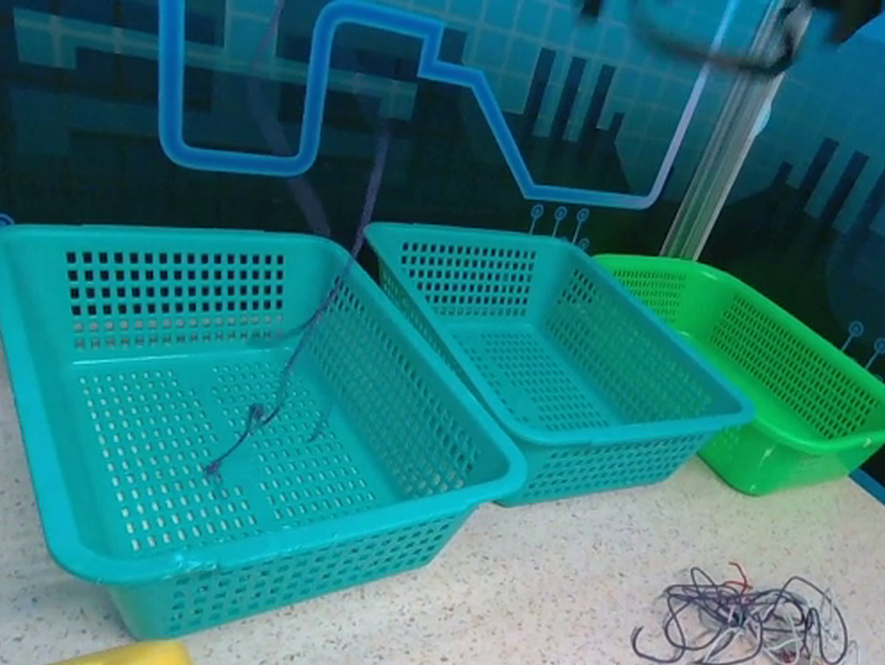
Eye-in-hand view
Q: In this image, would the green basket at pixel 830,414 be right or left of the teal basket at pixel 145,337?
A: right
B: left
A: A
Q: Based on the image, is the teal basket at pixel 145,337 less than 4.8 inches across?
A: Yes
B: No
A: B
